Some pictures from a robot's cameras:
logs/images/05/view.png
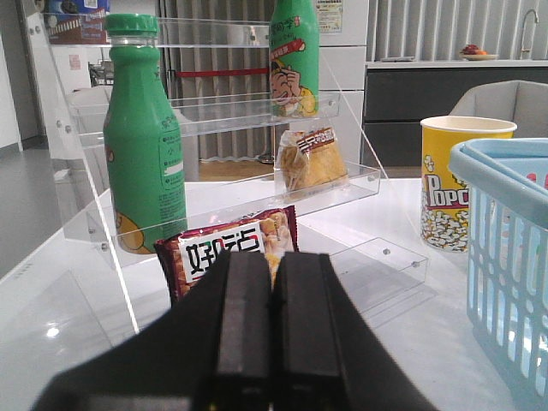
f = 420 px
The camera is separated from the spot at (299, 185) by 497 mm.
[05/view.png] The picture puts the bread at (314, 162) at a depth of 493 mm.
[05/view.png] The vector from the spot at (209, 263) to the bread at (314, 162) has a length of 193 mm.
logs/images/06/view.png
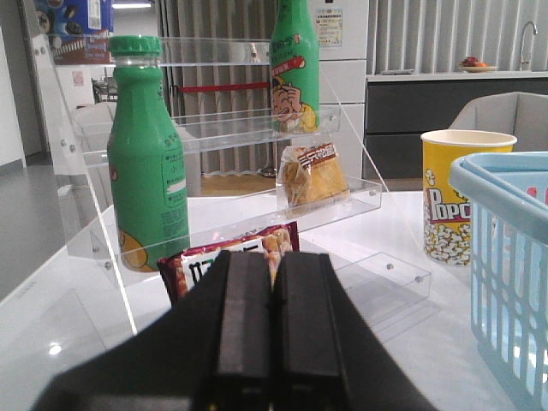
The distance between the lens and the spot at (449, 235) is 589 mm.
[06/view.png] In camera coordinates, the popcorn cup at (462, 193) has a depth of 362 mm.
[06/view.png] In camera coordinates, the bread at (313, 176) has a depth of 494 mm.
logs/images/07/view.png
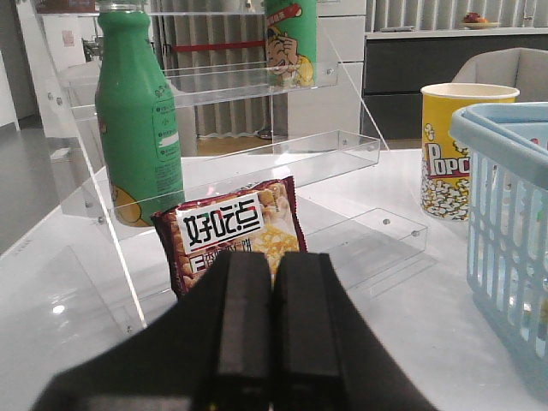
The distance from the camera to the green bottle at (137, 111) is 343 mm.
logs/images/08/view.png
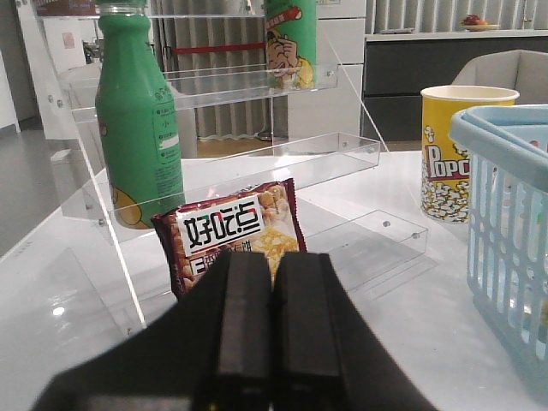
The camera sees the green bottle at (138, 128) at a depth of 347 mm.
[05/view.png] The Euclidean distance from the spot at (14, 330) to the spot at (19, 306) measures 50 mm.
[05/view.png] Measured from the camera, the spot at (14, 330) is 441 mm away.
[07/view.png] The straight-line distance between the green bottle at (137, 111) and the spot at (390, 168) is 590 mm.
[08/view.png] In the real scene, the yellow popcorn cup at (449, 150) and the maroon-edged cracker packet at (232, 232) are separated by 342 mm, point to point.
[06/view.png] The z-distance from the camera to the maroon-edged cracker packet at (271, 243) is 400 mm.
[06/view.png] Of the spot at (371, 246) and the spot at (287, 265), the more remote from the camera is the spot at (371, 246).
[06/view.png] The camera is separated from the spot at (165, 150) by 363 mm.
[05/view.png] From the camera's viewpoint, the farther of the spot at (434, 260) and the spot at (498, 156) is the spot at (434, 260).
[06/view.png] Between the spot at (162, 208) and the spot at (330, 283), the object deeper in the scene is the spot at (162, 208).
